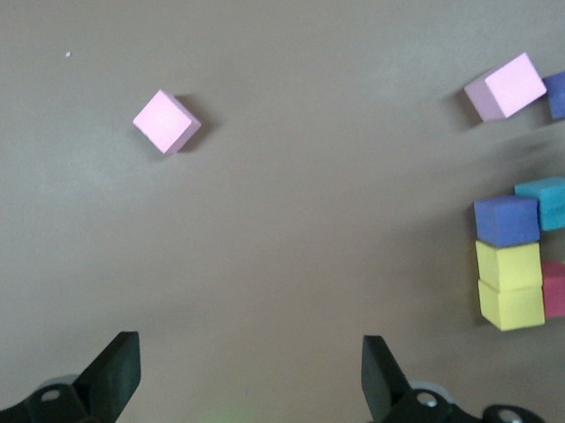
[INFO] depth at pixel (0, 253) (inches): 24.3
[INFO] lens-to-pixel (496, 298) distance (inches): 21.9
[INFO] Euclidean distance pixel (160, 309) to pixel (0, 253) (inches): 11.2
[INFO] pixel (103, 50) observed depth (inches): 22.0
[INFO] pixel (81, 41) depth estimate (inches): 22.0
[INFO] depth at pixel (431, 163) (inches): 22.6
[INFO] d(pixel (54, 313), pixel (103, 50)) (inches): 17.3
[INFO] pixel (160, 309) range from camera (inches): 24.6
